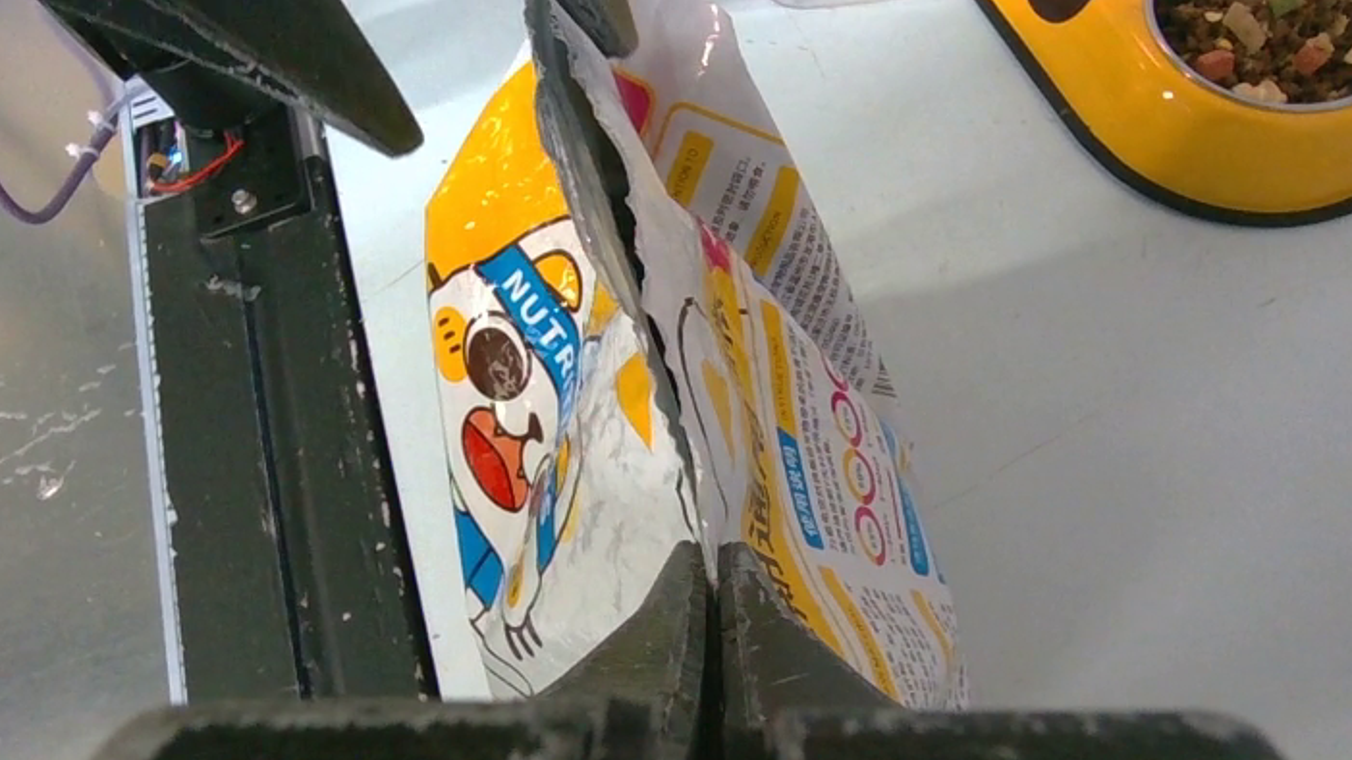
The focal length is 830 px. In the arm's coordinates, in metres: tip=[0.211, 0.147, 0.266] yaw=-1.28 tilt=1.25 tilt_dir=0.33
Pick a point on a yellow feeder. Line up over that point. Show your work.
Yellow feeder: pixel (1252, 162)
Spot straight below the gripper: (774, 697)
Offset right in the picture ~ 0.257 m
Offset up in the picture ~ 0.262 m
Picture right, in the arm's axes = (cos(yaw), sin(yaw)) = (cos(-1.28), sin(-1.28)) = (0.287, -0.958)
Picture up, in the arm's axes = (-sin(yaw), cos(yaw)) = (0.958, 0.287)
Move = offset right * picture right + offset up * picture up = 0.257 * (0.287, -0.958) + 0.262 * (0.958, 0.287) = (0.325, -0.171) m
New position = tip + move = (0.211, 0.147) + (0.325, -0.171) = (0.536, -0.024) m
Length of the move = sqrt(0.325**2 + (-0.171)**2) = 0.367 m
Lined up before moving (within 0.02 m)? 0.367 >= 0.02, so no
